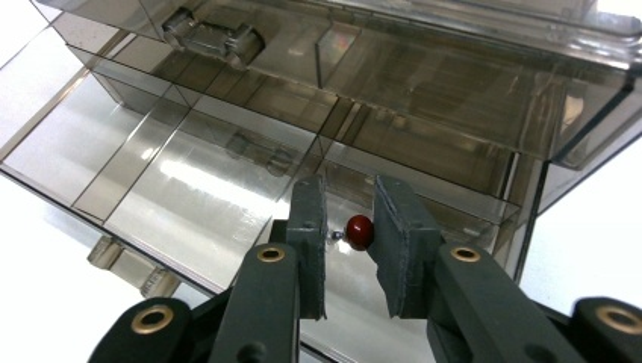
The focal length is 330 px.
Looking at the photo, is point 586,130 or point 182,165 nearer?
point 586,130

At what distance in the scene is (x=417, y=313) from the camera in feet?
0.251

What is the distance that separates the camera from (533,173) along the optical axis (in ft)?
0.342

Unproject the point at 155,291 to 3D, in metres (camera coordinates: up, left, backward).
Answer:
(-0.035, 0.053, -0.104)

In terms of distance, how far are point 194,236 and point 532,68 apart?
6.07 inches

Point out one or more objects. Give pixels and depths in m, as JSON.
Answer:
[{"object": "small red bead", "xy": [359, 232], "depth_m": 0.094}]

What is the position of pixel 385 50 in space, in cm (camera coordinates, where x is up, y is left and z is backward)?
(3.5, -1.7, -8.7)

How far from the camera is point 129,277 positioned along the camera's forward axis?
0.110m

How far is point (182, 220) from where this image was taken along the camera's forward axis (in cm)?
17.1

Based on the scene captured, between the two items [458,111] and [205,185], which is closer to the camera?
[458,111]

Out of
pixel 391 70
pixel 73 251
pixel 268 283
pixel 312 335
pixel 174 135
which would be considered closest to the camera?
pixel 268 283

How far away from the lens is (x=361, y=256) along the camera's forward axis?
6.09 inches

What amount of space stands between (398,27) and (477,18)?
1.8 centimetres

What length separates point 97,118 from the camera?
212 mm

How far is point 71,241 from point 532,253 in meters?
0.227

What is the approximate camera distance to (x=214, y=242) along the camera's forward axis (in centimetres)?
16.4

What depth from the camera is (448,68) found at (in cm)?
8.2

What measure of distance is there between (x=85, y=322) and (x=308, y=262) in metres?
0.136
